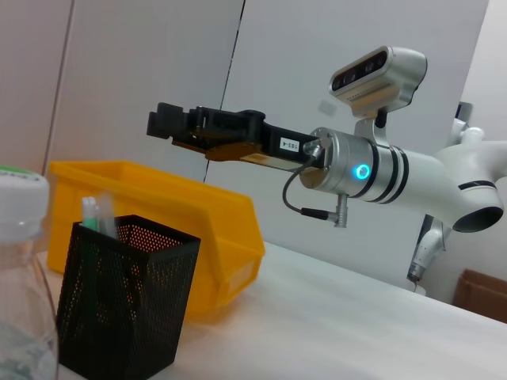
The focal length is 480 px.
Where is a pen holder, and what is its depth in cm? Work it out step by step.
Position in the image: (125, 286)
Edges: (62, 288), (184, 310)
Size in pixels = sqrt((184 - 62)**2 + (310 - 288)**2) = 124 px
True size ~ 9.5 cm
Depth = focal length * true size / size in pixels = 480 * 9.5 / 124 = 36.8 cm
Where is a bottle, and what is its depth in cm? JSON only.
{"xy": [28, 340], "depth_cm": 16.5}
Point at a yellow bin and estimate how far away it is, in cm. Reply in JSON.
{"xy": [217, 215], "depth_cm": 59.2}
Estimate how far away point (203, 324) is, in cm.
49.4
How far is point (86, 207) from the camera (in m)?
0.356
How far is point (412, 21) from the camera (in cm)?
79.0
